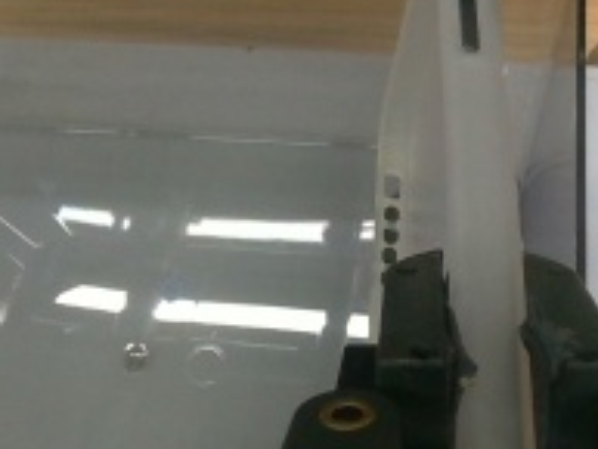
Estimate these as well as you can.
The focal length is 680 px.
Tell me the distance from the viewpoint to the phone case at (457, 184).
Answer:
The camera depth at the phone case at (457, 184) is 10.3 centimetres.
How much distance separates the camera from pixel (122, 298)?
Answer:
The photo places pixel (122, 298) at a depth of 22.5 centimetres.
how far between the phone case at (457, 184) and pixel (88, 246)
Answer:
The distance from the phone case at (457, 184) to pixel (88, 246) is 16.3 centimetres.
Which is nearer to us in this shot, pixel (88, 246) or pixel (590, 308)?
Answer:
Between pixel (590, 308) and pixel (88, 246), the nearer to the camera turns out to be pixel (590, 308).
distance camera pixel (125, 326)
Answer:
Looking through the camera, pixel (125, 326) is about 22.0 centimetres away.
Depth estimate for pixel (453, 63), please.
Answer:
From the lens, pixel (453, 63) is about 12.0 centimetres away.
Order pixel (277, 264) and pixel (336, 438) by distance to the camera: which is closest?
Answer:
Of pixel (277, 264) and pixel (336, 438), the lower depth value goes to pixel (336, 438).
